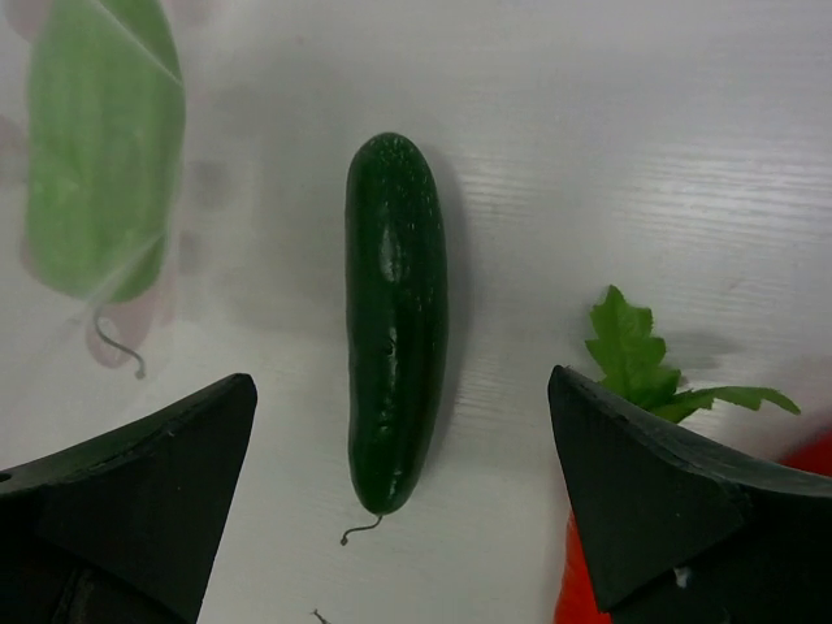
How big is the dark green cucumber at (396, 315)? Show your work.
Actual size ≈ 16.1 cm
Opposite edges: (394, 134), (400, 506)
Size in the image = √((400 - 394)² + (506 - 134)²) = 372 px
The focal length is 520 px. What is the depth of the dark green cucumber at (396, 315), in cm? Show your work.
Depth = focal length · actual size / size in the image = 520 · 16.1 / 372 = 22.5 cm
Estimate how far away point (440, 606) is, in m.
0.270
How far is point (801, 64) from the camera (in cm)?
18.6
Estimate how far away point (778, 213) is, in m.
0.196
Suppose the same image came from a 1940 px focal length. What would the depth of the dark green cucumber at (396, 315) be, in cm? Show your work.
Depth = focal length · actual size / size in the image = 1940 · 16.1 / 372 = 84.0 cm
